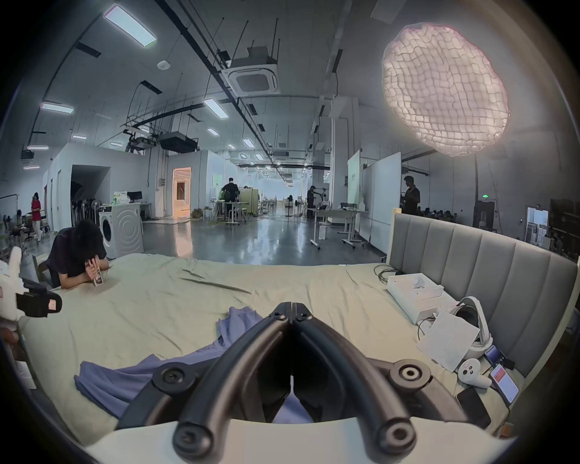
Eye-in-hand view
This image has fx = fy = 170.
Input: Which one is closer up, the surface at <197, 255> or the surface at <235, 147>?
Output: surface at <197, 255>
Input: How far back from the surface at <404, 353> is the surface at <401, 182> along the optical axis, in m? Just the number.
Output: 1.89
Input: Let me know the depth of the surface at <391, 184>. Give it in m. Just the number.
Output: 2.53
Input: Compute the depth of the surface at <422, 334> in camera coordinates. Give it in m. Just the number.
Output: 0.39
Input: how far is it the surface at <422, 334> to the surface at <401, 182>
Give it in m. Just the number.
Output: 2.50
